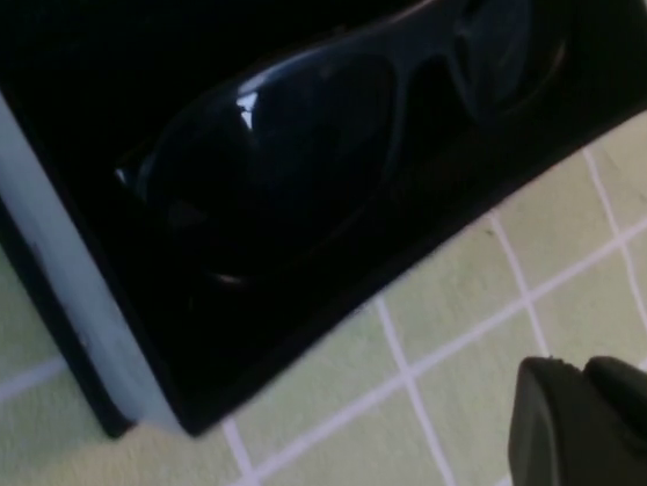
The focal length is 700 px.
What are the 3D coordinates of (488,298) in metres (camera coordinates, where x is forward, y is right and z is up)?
(0.189, 0.044, -0.015)

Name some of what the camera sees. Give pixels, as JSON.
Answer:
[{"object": "case", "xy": [45, 244]}, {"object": "glasses", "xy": [324, 128]}]

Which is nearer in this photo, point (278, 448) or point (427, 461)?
point (278, 448)

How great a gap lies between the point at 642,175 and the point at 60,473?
193 mm

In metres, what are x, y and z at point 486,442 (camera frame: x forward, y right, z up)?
(0.181, 0.042, -0.052)

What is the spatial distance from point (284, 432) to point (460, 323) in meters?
0.06

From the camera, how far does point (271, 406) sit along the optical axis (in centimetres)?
15.0

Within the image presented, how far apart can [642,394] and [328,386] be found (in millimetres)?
75

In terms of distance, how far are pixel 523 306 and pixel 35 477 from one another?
13.1 centimetres

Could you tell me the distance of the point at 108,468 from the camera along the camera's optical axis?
0.429ft

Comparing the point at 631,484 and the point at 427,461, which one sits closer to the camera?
the point at 631,484

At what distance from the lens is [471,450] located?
17.8 centimetres

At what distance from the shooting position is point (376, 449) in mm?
163

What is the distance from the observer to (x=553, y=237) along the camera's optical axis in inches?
8.06

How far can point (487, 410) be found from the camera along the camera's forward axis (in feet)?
0.60

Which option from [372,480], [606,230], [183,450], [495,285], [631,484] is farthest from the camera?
[606,230]

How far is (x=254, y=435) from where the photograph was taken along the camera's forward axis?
147 mm

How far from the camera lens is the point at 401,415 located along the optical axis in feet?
0.55
